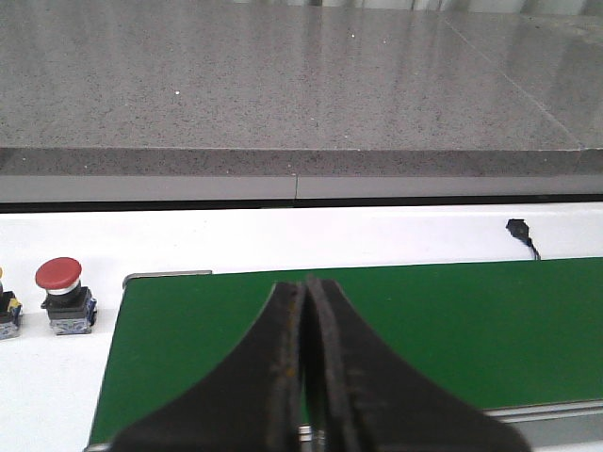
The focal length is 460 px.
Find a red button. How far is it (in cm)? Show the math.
Position in the image: (59, 275)
Opposite edges: (36, 274), (80, 274)
Apparent size = 80 - 36 = 44 px
Physical size ~ 3.8 cm
Depth = focal length * physical size / apparent size = 460 * 3.8 / 44 = 39.7 cm
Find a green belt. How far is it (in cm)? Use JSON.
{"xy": [396, 319], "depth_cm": 40.6}
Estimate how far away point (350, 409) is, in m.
0.065
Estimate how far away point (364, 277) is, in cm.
44.3
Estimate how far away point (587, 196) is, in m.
0.685
